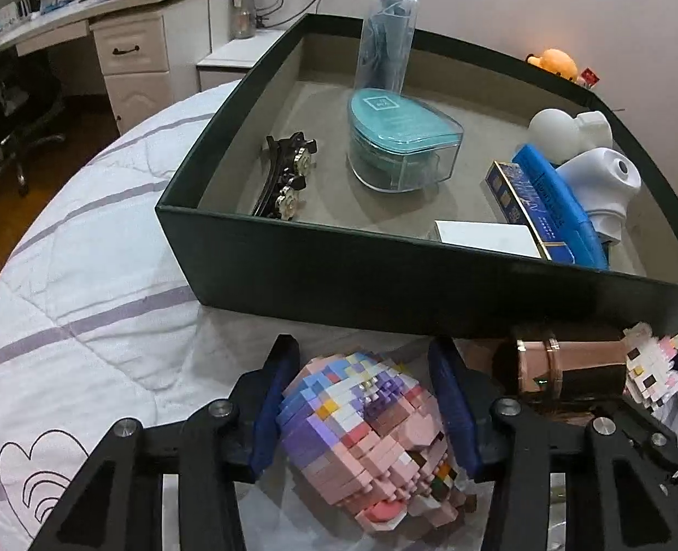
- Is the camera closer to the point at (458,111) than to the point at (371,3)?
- nope
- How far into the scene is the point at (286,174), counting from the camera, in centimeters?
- 15.7 cm
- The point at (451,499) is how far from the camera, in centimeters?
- 7.9 cm
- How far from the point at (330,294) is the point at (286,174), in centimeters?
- 7.7 cm
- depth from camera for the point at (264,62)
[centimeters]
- 14.9 cm
